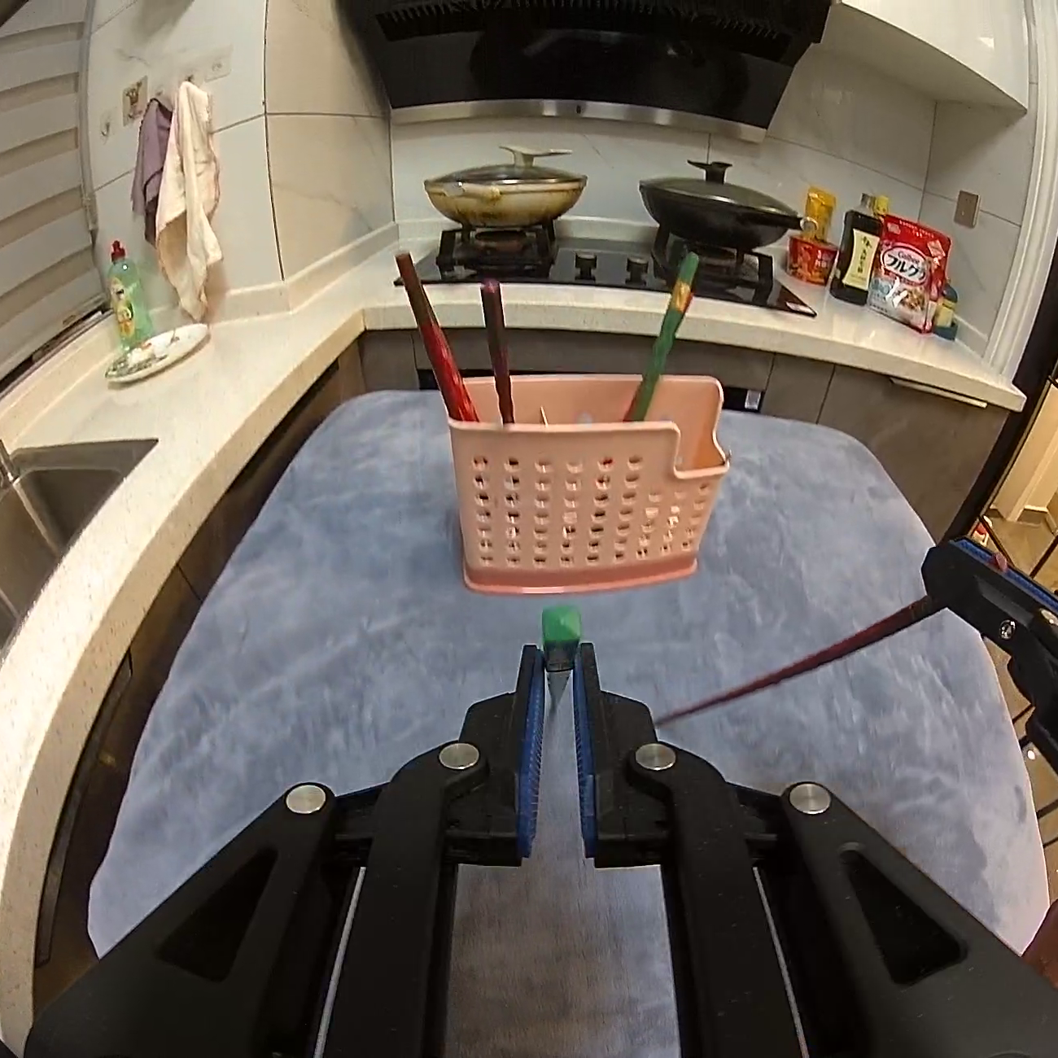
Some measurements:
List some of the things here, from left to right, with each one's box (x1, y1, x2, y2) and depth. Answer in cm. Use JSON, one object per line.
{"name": "white plate", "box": [105, 323, 209, 384], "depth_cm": 58.2}
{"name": "black gas stove", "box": [416, 225, 816, 317], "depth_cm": 87.4}
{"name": "beige cooking pot", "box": [424, 146, 587, 228], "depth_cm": 72.9}
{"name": "pink plastic basket", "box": [449, 375, 729, 593], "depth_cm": 31.5}
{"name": "black wok", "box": [640, 161, 802, 251], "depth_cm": 72.6}
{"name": "dark sauce bottle", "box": [829, 195, 885, 306], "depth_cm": 85.5}
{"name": "red food bag", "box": [868, 216, 951, 334], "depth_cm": 81.6}

